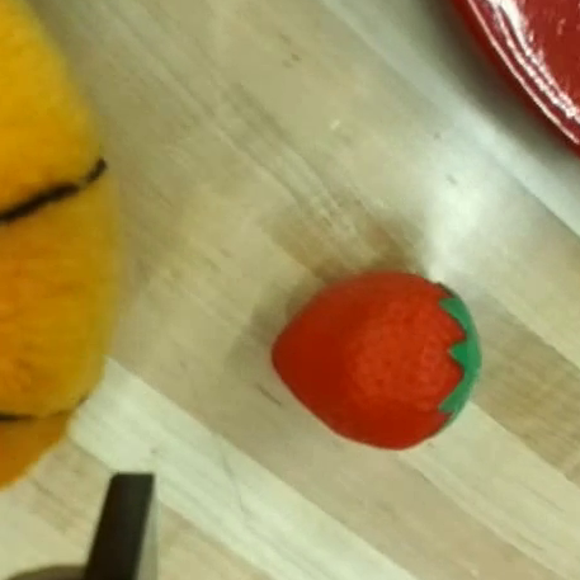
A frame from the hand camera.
the strawberry measured width: 4.5 cm
the strawberry distance to camera: 22.4 cm
